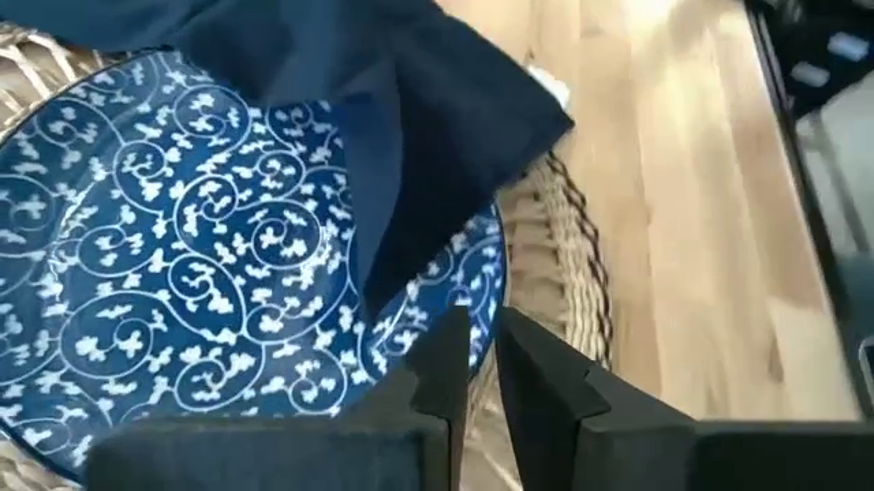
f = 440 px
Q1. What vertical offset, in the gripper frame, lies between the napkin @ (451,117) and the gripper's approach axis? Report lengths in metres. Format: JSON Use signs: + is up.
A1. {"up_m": 0.041}

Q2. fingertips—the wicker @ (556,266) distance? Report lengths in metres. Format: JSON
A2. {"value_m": 0.150}

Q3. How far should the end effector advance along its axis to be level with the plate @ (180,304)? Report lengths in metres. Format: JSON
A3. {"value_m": 0.063}

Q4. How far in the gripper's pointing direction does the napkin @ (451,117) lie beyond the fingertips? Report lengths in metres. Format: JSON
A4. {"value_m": 0.147}

